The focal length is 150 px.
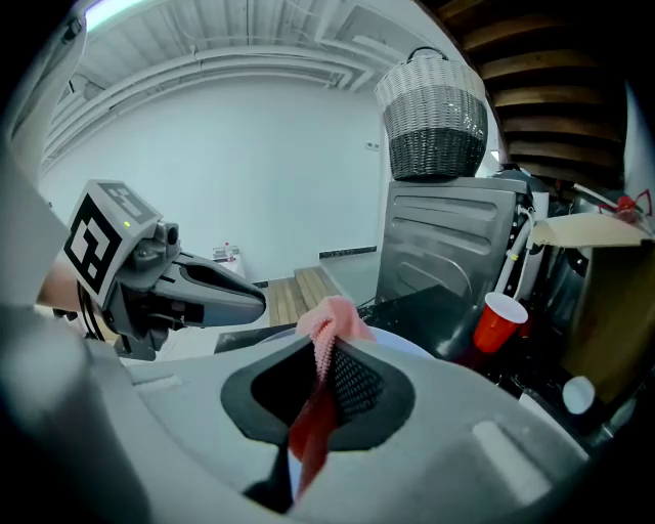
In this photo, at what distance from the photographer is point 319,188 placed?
1.751 meters

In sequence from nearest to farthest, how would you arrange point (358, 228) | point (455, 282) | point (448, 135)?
point (448, 135), point (455, 282), point (358, 228)

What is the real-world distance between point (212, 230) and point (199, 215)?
8.91 inches

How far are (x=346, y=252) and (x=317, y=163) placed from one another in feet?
3.992

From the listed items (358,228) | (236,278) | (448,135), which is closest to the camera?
(236,278)

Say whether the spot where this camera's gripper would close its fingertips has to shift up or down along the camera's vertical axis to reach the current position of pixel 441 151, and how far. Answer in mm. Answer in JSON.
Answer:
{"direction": "up", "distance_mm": 363}

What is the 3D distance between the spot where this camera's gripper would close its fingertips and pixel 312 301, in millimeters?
1329

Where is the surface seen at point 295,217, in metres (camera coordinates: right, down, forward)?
(-0.348, -0.477, 1.769)

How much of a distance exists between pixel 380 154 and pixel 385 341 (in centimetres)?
237.2

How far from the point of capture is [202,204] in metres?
1.353

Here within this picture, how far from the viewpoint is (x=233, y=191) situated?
1.438 meters

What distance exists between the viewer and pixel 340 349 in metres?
0.083

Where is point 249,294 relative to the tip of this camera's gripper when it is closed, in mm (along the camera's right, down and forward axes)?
(-73, -15, 45)

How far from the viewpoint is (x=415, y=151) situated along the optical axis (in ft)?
1.291

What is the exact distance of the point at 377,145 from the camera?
178.5 cm

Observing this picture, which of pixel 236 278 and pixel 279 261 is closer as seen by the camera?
pixel 236 278

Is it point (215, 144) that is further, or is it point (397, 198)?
point (215, 144)

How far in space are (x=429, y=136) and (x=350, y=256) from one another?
185.8 cm

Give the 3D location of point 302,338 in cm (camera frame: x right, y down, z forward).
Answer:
(-1.5, 5.3, 9.4)

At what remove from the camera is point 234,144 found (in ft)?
4.149

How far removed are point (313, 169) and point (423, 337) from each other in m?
1.868

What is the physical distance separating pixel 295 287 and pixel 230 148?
170.4 centimetres

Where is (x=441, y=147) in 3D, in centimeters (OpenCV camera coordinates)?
(34.0, -32.1, 32.9)

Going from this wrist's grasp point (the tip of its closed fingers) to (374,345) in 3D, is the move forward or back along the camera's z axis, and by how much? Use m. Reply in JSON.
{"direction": "back", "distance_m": 0.024}

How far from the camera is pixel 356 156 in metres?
1.753

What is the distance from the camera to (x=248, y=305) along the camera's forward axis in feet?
0.432

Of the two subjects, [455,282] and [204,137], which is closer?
[455,282]
